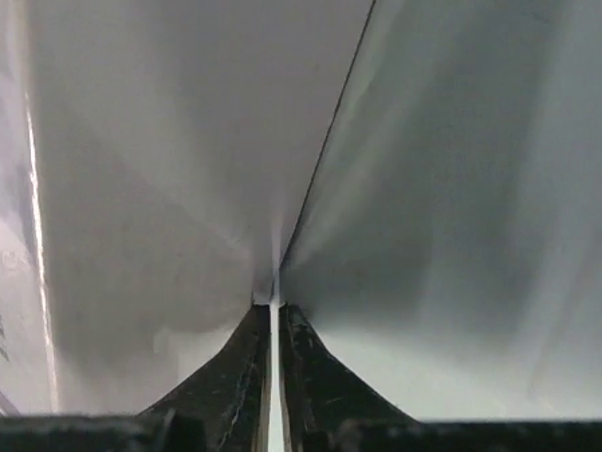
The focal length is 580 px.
Between the spot at pixel [523, 326] and the spot at pixel [417, 386], the object deeper in the scene is the spot at pixel [417, 386].
Comparing how far the spot at pixel [154, 63] and the spot at pixel [423, 356] are from the camera, the nearer is the spot at pixel [154, 63].
The spot at pixel [141, 122] lies at roughly 7.9 centimeters from the camera.
Between the spot at pixel [384, 130] and the spot at pixel [141, 122], the distance is 4.8 centimeters.
A straight line from the spot at pixel [154, 63] to the spot at pixel [417, 386] would be 9.3 centimeters long.
The spot at pixel [156, 393] is at a depth of 13.2 centimeters.
